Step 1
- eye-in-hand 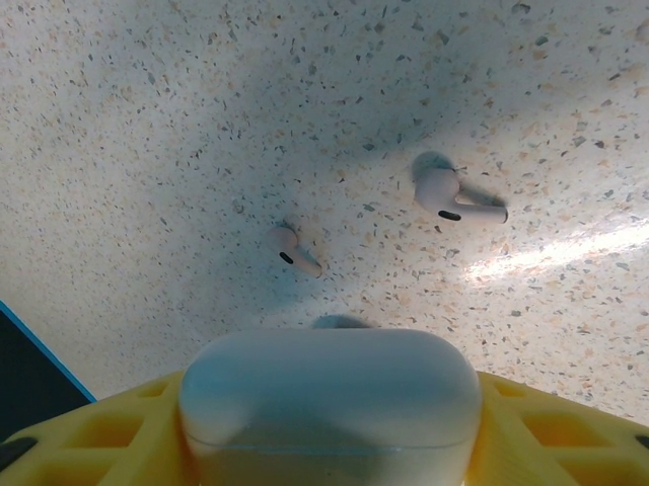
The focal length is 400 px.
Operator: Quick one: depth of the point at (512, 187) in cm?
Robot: 13.6 cm.
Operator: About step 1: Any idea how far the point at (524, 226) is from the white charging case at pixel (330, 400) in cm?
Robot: 10.7 cm.
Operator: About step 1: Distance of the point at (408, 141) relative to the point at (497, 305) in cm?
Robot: 7.8 cm.
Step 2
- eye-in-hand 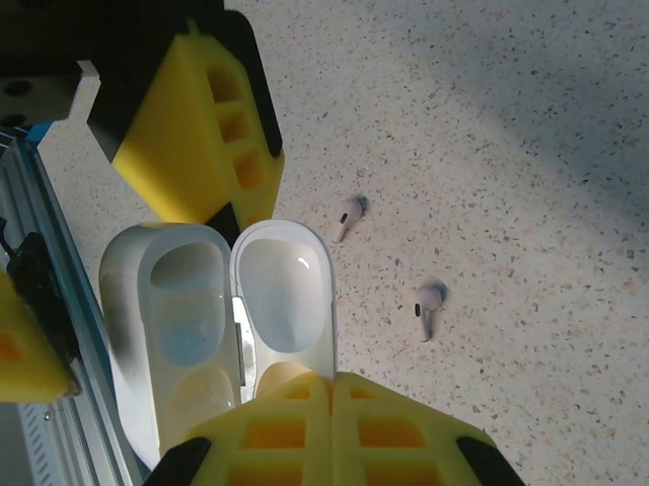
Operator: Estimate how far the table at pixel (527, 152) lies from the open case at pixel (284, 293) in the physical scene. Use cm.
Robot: 20.8 cm.
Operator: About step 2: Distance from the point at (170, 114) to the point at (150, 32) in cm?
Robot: 1.8 cm.
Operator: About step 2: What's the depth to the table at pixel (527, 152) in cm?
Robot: 23.4 cm.
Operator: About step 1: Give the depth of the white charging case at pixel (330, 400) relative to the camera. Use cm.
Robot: 6.8 cm.
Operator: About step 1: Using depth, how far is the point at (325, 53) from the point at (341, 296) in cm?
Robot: 11.4 cm.
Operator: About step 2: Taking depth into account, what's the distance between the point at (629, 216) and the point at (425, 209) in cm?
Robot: 10.8 cm.
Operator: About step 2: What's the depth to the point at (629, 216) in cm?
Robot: 20.3 cm.
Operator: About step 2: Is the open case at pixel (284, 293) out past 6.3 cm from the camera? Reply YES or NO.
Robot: YES.
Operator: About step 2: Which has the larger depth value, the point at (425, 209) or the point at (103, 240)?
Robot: The point at (103, 240).
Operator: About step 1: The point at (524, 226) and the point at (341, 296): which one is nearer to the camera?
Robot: The point at (524, 226).
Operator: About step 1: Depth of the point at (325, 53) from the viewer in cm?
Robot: 14.0 cm.
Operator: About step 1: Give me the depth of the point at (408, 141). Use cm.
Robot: 14.4 cm.
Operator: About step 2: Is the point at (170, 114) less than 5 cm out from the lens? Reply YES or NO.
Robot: NO.
